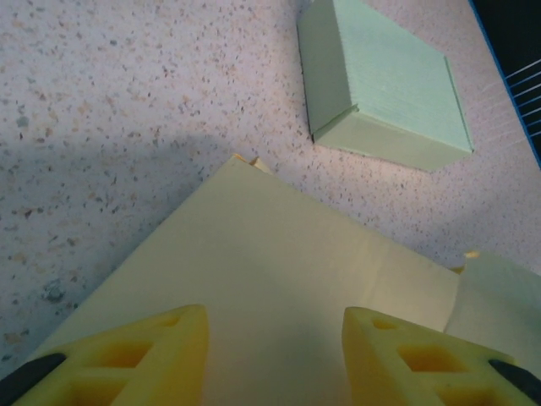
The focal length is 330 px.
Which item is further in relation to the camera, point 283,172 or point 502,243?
point 502,243

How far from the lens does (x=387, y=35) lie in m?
0.25

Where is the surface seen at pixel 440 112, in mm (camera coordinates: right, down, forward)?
(139, -73, 266)

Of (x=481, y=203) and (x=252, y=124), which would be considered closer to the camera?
(x=252, y=124)

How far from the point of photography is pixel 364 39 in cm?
23.2

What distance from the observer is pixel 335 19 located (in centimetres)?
22.1

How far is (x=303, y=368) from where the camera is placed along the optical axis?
111 mm

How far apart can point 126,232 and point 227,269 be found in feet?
0.19

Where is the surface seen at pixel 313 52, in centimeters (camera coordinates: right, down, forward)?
(3.1, -11.0, 23.9)

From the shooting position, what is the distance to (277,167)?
0.680ft

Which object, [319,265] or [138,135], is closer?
[319,265]

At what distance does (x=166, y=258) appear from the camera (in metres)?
0.11

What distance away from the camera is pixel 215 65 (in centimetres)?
20.2

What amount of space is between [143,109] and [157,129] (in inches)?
0.49

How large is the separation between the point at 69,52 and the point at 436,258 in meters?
0.29

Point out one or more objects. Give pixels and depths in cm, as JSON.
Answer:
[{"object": "green box", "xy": [380, 101], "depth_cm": 22.1}]

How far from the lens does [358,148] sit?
247 millimetres

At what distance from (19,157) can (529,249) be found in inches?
19.73
